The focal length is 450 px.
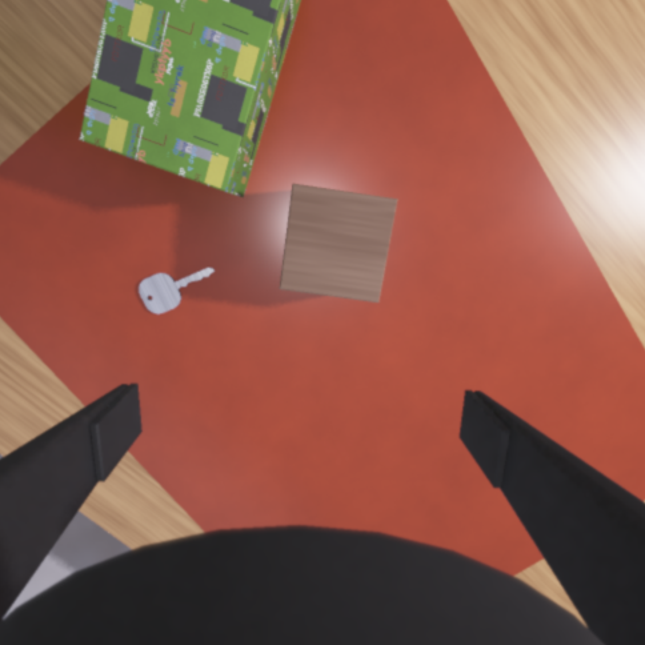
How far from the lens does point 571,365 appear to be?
13.96 inches

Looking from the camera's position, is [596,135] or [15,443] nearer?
[596,135]

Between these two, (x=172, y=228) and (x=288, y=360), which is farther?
(x=288, y=360)

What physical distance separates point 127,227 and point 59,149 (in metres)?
0.065

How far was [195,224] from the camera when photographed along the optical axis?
32.0cm

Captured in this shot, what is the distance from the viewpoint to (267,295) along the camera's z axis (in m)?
0.333

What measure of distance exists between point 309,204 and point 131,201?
0.138 metres

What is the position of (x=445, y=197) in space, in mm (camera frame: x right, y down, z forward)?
(86, -87, 323)

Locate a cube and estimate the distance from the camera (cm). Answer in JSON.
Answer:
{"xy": [336, 243], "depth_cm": 26.6}

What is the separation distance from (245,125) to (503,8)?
0.190 m

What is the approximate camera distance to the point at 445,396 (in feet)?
1.168

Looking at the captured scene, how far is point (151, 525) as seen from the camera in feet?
1.222

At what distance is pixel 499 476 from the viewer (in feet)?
0.362

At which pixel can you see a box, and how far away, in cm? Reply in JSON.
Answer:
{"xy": [191, 68], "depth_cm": 23.3}

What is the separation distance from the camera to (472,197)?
324 millimetres

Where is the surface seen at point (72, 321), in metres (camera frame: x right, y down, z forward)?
(-0.186, 0.000, 0.331)

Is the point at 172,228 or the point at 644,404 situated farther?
the point at 644,404

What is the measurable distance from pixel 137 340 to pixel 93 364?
1.58 inches

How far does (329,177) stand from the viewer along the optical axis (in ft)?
1.039

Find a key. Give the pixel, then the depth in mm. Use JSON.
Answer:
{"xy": [165, 289], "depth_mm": 326}
